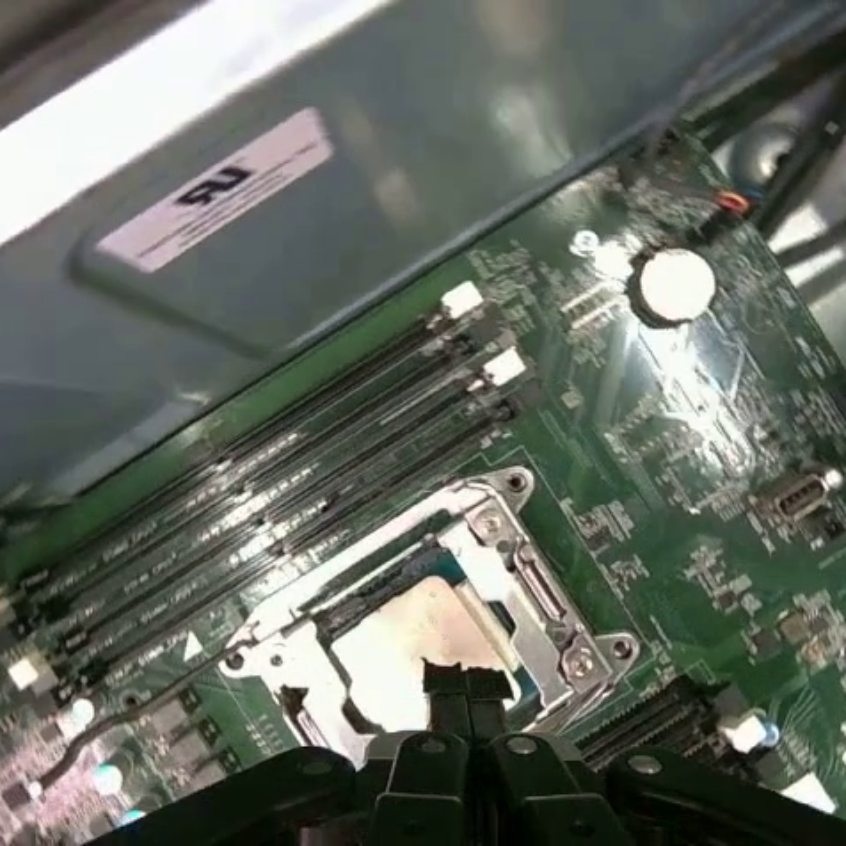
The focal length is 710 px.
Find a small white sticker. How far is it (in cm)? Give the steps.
Location: (279, 157)
Opposite edges: (122, 258), (324, 128)
Apparent size = √((324 - 122)² + (258 - 128)²) = 240 px
Physical size ≈ 3.1 cm
Distance from the camera = focal length · physical size / apparent size = 710 · 3.1 / 240 = 9.2 cm
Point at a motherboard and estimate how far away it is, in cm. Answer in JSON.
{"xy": [589, 468], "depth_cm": 20.1}
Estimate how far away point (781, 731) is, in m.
0.202
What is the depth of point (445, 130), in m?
0.116
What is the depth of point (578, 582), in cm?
20.1
